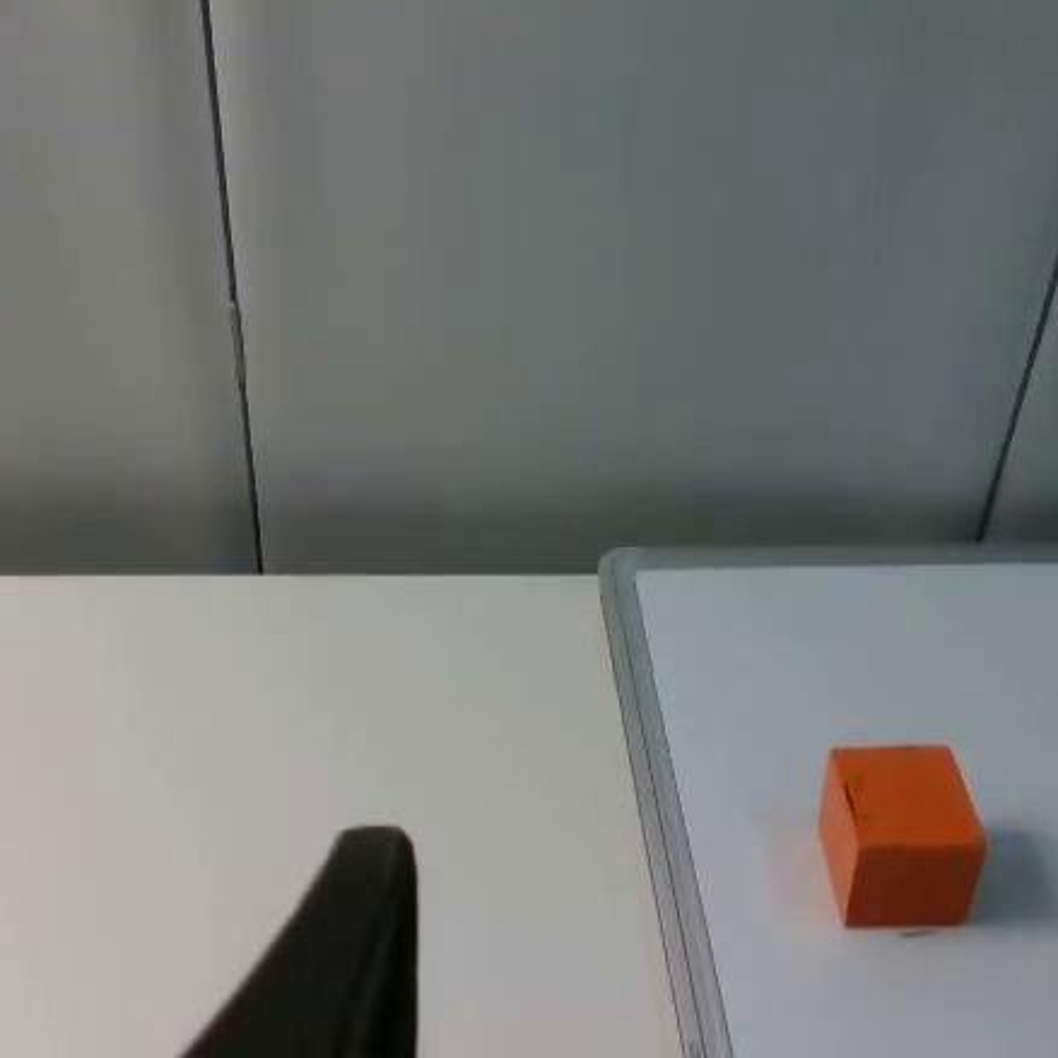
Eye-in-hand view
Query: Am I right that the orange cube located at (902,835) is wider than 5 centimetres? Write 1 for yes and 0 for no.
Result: 1
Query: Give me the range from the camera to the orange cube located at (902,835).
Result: 571 millimetres
